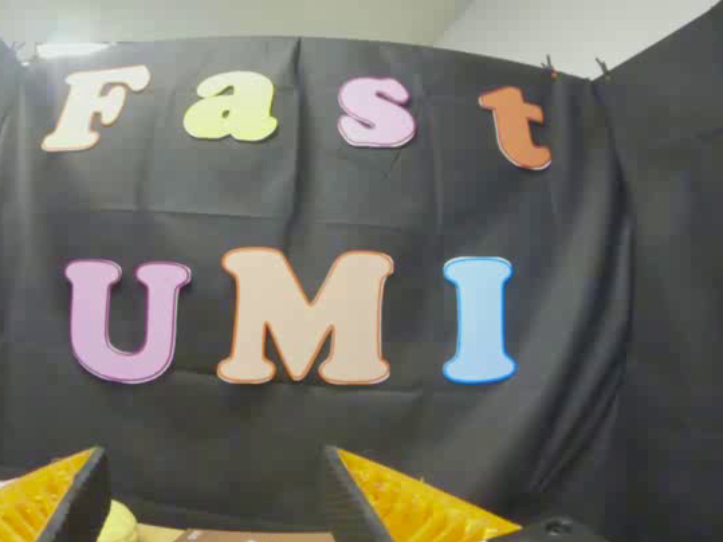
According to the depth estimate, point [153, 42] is 113cm from the camera.
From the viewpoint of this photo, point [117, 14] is 204cm away.
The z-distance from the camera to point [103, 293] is 87cm.
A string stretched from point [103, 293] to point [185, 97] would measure 67cm.
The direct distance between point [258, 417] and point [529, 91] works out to 126cm.
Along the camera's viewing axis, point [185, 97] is 107cm out.
